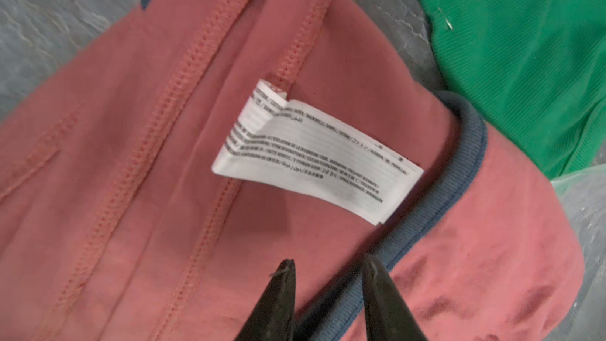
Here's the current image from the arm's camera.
the cloth located at (555, 12) lateral position vs fingertips - 13.1 centimeters to the right
the label located at (289, 148) target offset from the fingertips - 1.5 centimeters to the left, 4.4 centimeters up and 1.7 centimeters forward
the cloth located at (555, 12) offset above or below gripper aim (wrist camera) - 8.4 centimeters up
